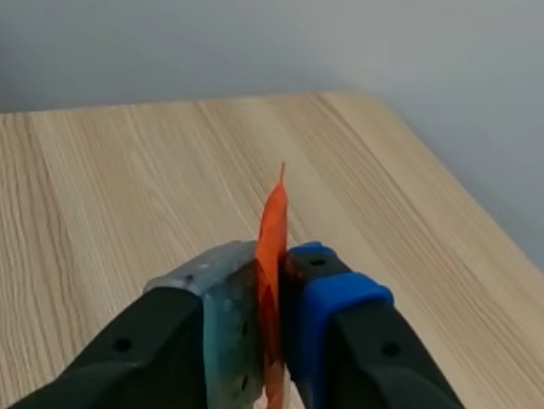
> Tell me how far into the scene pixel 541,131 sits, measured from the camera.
Approximately 80.4 centimetres.
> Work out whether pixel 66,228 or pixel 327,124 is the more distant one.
Pixel 327,124.
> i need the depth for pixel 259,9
Approximately 79.8 centimetres.
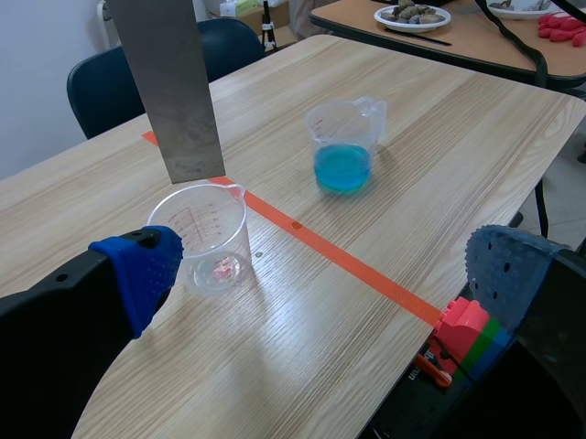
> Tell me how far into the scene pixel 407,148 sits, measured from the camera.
Approximately 52.9 centimetres.
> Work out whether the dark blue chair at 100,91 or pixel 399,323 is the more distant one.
The dark blue chair at 100,91.
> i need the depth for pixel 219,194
Approximately 36.0 centimetres.
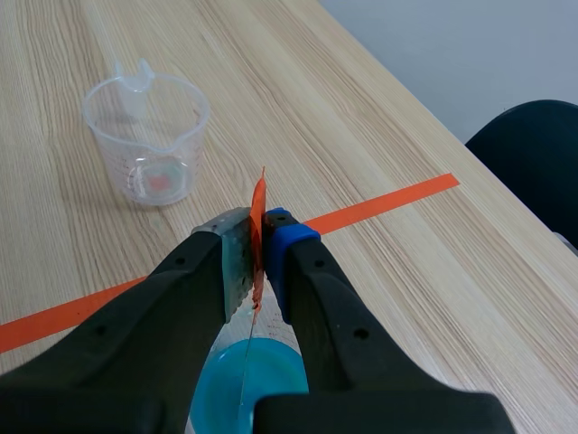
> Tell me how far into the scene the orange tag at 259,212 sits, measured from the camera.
Approximately 12.1 centimetres.
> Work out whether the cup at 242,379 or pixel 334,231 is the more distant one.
Pixel 334,231.
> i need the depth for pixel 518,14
Approximately 76.5 centimetres.
